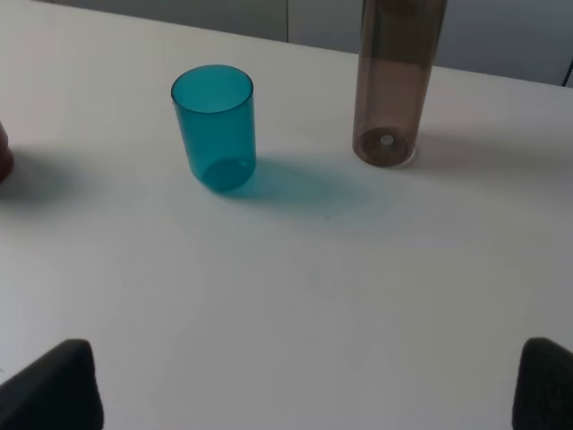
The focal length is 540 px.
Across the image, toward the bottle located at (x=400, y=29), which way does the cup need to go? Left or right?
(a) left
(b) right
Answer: b
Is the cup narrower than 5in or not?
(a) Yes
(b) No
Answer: a
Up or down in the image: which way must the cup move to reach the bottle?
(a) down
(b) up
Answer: b
